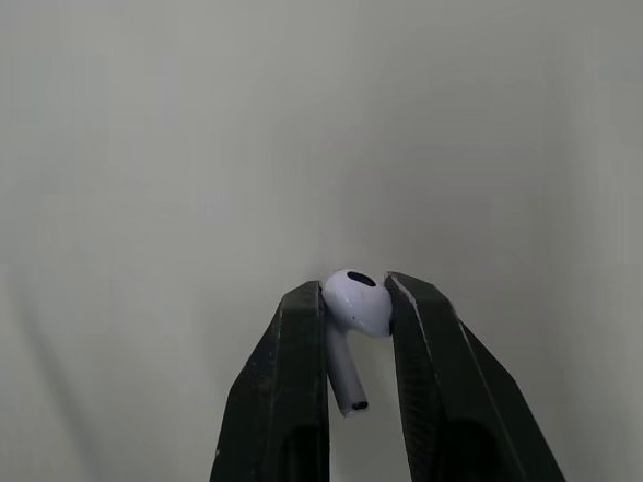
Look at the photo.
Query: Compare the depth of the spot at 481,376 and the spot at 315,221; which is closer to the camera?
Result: The spot at 481,376.
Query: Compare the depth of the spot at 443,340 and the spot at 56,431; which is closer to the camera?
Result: The spot at 443,340.
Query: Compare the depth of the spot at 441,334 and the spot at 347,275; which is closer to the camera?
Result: The spot at 441,334.
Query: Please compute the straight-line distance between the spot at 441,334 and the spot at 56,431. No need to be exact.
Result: 121 millimeters.
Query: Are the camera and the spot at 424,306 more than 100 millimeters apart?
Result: No.
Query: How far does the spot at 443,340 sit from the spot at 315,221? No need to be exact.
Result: 49 millimeters.
